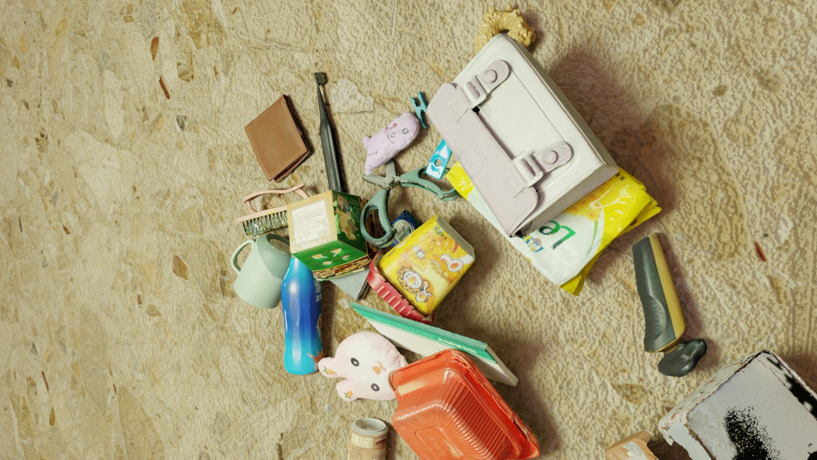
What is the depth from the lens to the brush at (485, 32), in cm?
79.1
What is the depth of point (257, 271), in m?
0.96
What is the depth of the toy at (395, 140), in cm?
88.8
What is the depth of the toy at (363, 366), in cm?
90.4
